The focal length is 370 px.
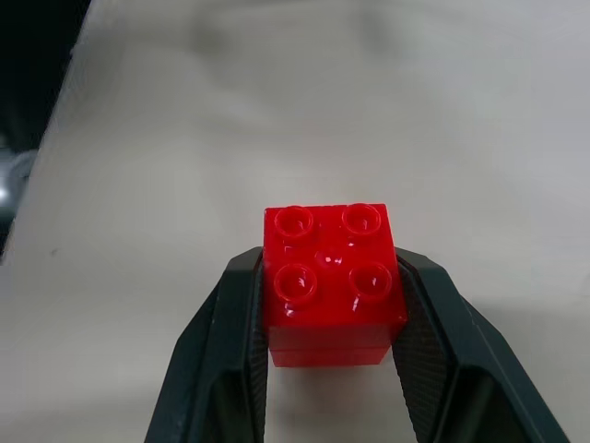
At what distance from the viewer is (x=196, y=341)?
0.208 feet

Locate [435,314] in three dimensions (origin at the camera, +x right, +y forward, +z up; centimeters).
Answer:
(2.6, 6.5, -1.7)

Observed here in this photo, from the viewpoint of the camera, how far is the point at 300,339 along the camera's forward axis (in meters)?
0.08

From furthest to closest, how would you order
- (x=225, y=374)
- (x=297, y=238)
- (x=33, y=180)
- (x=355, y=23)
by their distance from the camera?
(x=355, y=23), (x=33, y=180), (x=297, y=238), (x=225, y=374)

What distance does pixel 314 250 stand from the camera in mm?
82

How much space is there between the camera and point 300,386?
0.10m

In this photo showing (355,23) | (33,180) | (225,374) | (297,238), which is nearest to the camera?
(225,374)

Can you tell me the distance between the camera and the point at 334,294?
0.252 feet

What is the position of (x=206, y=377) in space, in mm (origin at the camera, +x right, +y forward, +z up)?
(-13, 58, -25)

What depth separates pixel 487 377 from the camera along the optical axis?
58 mm

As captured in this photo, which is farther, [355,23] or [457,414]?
[355,23]

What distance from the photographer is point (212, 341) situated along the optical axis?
0.06 metres

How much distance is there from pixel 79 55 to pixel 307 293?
19.5 cm

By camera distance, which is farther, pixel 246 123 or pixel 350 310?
pixel 246 123

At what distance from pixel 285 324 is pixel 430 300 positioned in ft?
0.09

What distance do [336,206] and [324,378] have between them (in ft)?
0.15

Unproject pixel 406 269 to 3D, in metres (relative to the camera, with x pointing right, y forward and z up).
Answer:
(0.025, 0.078, -0.010)

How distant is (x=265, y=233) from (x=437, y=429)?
0.05 metres

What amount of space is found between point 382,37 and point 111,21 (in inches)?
6.07

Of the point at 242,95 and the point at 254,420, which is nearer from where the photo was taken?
the point at 254,420

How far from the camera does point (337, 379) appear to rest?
96 millimetres

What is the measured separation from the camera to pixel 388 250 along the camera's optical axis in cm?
8.2
